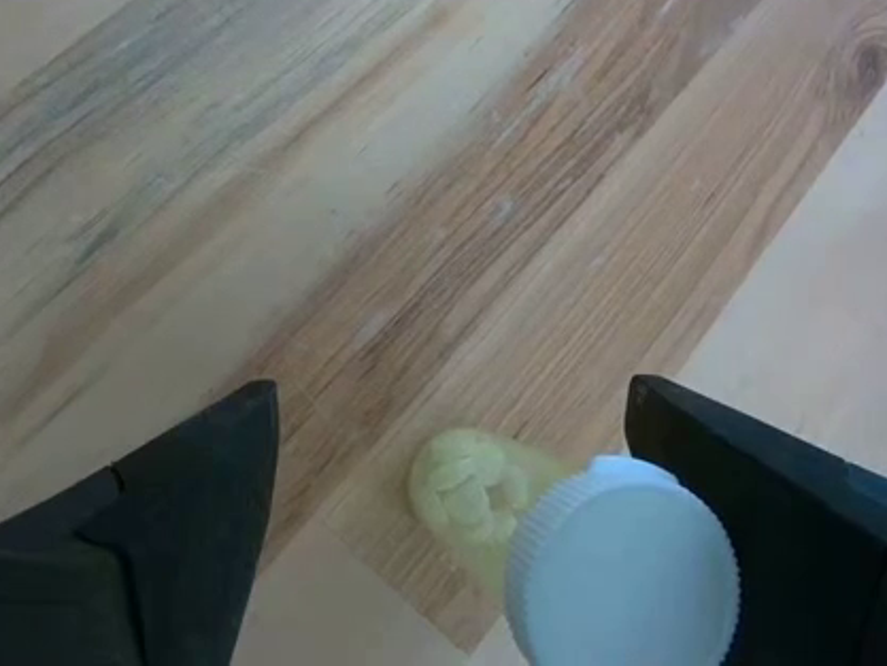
**How far must I translate sideways so my jaws align with the pale bottle at (624, 554), in metres? Just the number. Positive means right.**
+0.013

